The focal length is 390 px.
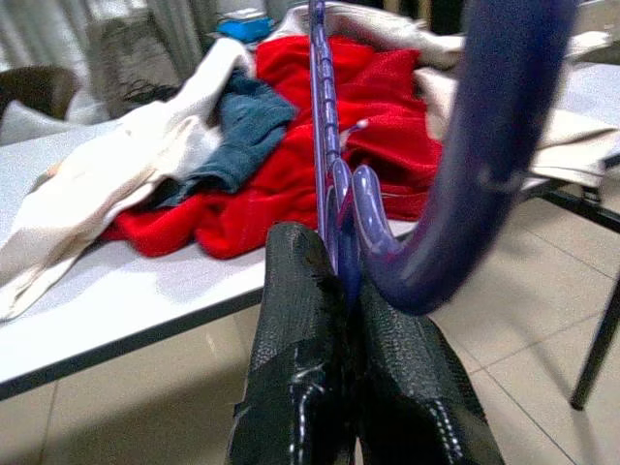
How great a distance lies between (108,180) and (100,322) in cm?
15.4

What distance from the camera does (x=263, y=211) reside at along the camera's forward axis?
0.326 meters

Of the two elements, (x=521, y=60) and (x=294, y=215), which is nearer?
(x=521, y=60)

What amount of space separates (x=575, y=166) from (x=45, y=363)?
1.523ft

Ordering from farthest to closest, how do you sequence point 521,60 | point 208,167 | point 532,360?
point 532,360, point 208,167, point 521,60

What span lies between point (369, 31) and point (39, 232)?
416 mm

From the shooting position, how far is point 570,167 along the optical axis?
36.9 centimetres

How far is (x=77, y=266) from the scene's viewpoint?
363mm

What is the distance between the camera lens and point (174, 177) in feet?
1.232

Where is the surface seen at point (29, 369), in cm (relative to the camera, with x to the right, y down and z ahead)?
(-18.6, 9.3, 26.2)

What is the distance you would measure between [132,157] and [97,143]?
2.05 inches

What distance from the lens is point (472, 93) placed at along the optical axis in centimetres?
5.1

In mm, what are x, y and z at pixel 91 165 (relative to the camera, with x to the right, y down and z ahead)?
(-221, -65, 397)

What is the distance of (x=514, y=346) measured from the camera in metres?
1.004

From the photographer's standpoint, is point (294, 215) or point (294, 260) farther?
point (294, 215)

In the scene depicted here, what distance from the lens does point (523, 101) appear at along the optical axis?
1.93 inches

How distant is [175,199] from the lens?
0.369m
